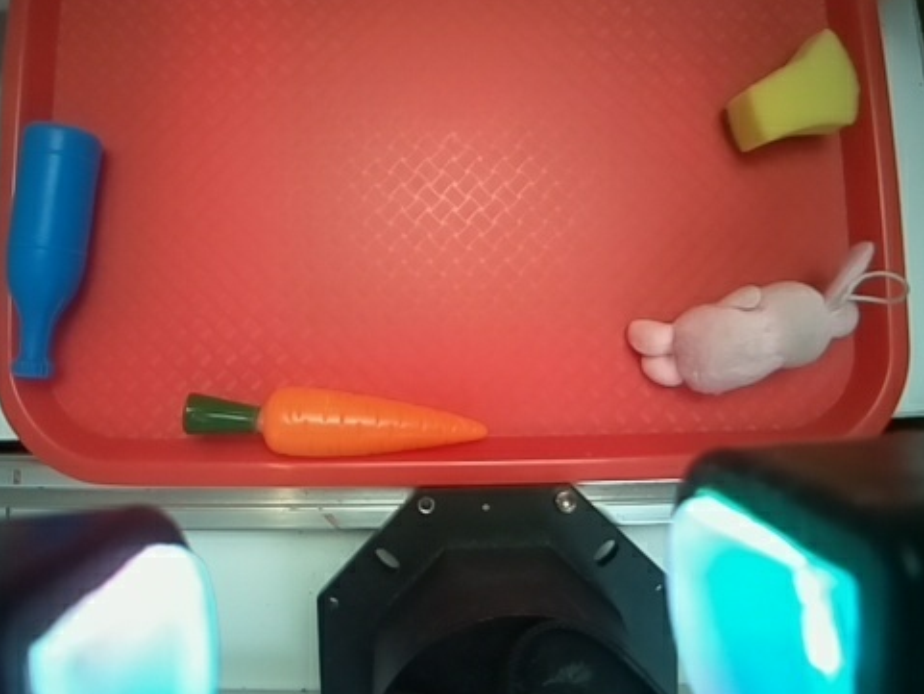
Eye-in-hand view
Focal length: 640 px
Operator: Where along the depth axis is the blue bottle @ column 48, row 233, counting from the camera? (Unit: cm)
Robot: 25.8 centimetres
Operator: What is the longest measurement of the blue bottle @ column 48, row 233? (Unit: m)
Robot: 0.109 metres
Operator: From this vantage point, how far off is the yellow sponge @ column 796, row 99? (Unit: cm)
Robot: 26.8 centimetres
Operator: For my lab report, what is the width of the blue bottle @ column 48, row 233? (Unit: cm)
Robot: 3.1 centimetres
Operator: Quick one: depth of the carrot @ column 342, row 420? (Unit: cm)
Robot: 26.4 centimetres
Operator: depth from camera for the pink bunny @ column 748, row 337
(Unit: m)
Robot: 0.252 metres
